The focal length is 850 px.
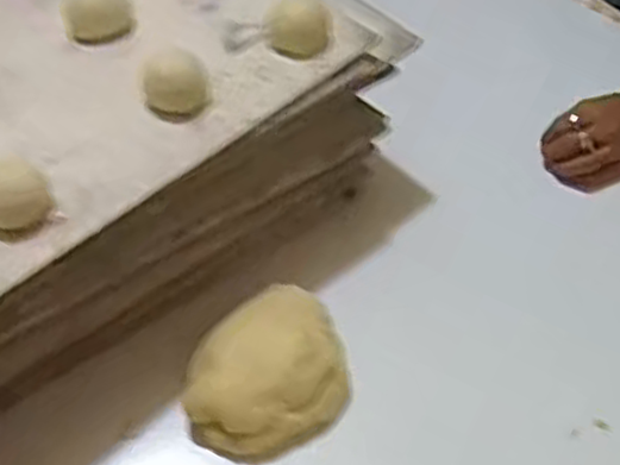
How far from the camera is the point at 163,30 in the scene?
69.7cm

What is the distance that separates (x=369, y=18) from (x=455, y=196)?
0.643 ft

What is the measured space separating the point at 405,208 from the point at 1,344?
1.286 feet

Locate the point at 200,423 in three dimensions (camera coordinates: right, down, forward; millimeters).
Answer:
(-86, 150, 654)

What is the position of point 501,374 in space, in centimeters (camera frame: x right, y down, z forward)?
(18.0, 13.4, 79.7)

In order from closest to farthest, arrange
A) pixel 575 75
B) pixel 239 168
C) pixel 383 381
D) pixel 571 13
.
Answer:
pixel 239 168 < pixel 383 381 < pixel 575 75 < pixel 571 13

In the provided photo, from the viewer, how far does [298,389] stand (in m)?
0.65

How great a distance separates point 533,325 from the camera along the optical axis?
805mm

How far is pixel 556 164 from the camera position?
2.805 ft

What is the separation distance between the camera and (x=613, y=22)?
1.04m

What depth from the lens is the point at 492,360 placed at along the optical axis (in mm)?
801

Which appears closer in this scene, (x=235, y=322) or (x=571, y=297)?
(x=235, y=322)

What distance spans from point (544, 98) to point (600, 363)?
283 millimetres

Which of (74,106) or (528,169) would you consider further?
(528,169)

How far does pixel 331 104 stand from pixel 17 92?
0.24 metres

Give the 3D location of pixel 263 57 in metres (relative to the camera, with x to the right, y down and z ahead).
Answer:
(-0.037, -0.139, 0.683)

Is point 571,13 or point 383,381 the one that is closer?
point 383,381

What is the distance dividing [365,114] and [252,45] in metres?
0.11

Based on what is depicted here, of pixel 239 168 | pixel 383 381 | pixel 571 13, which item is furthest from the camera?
pixel 571 13

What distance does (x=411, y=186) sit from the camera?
32.05 inches

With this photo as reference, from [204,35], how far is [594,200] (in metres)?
0.42

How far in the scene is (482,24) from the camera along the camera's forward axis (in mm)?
995

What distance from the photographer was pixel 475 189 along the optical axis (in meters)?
0.83
